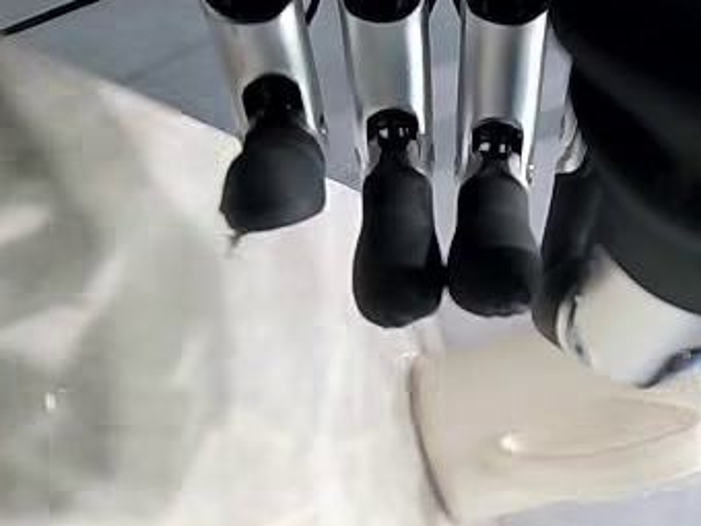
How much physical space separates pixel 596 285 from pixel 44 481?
0.09 metres

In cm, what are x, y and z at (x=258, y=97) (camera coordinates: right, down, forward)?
(-1.9, -3.4, 13.8)

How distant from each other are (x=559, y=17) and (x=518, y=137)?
0.240 feet

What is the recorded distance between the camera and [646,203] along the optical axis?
7.2cm

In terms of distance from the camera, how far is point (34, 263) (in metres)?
0.12

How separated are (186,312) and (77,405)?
0.04 meters

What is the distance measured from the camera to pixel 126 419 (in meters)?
0.13

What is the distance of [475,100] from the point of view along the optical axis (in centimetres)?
13.9

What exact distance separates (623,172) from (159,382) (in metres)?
0.10

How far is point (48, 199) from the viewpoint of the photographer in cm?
12.4

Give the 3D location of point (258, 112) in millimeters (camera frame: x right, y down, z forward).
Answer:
(-19, -31, 138)

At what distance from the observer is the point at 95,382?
0.12 m

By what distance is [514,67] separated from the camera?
12.8cm

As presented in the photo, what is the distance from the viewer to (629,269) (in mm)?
91

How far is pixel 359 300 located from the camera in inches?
5.23

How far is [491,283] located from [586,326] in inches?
0.77

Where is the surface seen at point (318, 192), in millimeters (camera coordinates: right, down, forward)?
(-6, -15, 136)
